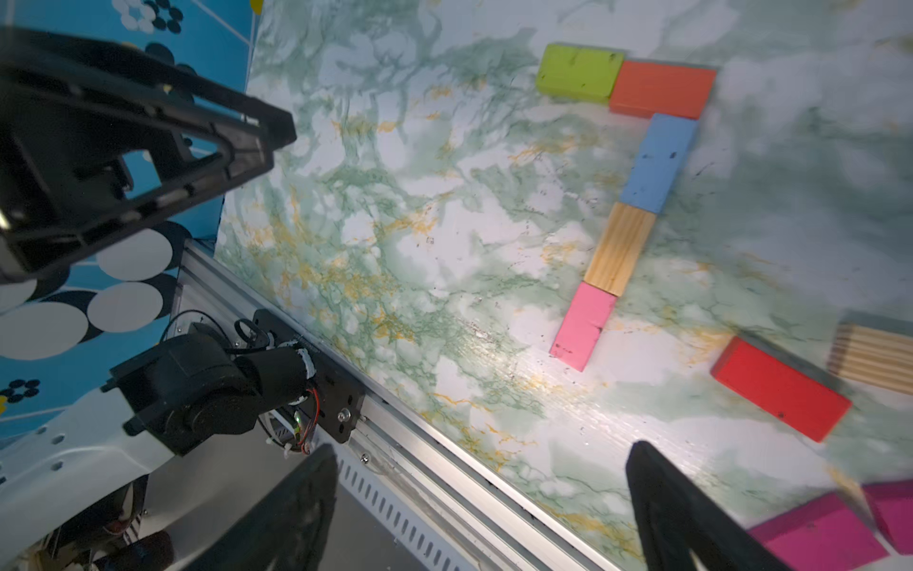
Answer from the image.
Teleop check — nudging the hand 30 cm forward, would it still be short of the wooden block at (x=654, y=88)? Reply YES or NO.
NO
Teleop check — nudging the hand 7 cm forward, would it still be short of the pink block at (x=587, y=314)? Reply YES or NO.
YES
Teleop check — nudging the hand 10 cm forward, would it still be short of the red block at (x=797, y=399)? Reply YES or NO.
NO
Teleop check — nudging the hand 8 cm forward, would it still be short of the wood block at (x=629, y=227)? Reply YES or NO.
YES
what in-plane offset gets the end effector aligned with the wood block at (x=629, y=227) in the wrist cam view
Use cm.
right: 11.0, up: 1.6
Lining up with the wooden block at (x=654, y=88) — what's the left/right and up/down move for the gripper, in cm?
right: 12.4, up: 10.0
Is the red block at (x=797, y=399) positioned to the left or right of the gripper in this frame?
right
How far left or right should I steer the arm to line up with the pink block at (x=587, y=314), in cm?
right: 8.5
